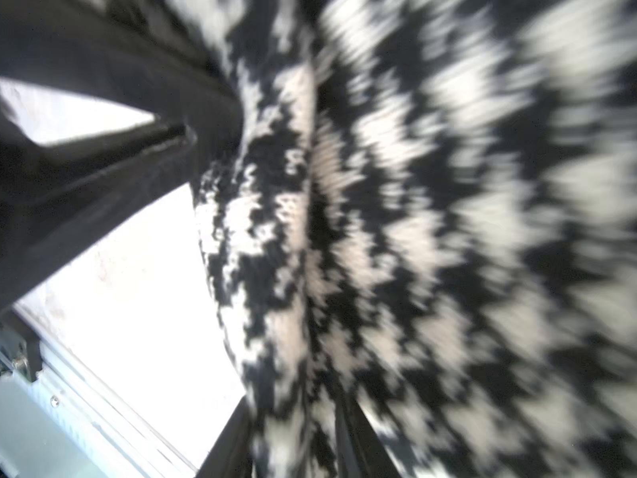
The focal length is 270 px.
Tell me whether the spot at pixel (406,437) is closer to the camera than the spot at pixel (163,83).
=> No
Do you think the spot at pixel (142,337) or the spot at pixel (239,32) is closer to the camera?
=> The spot at pixel (239,32)
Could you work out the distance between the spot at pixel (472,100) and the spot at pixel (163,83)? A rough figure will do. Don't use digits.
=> Three inches
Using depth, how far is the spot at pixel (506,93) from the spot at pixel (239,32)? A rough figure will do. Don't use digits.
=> Three inches
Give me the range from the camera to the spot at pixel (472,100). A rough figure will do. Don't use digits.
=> Three inches
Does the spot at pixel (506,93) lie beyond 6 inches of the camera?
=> No
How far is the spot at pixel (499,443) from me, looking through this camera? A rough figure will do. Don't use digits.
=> Four inches
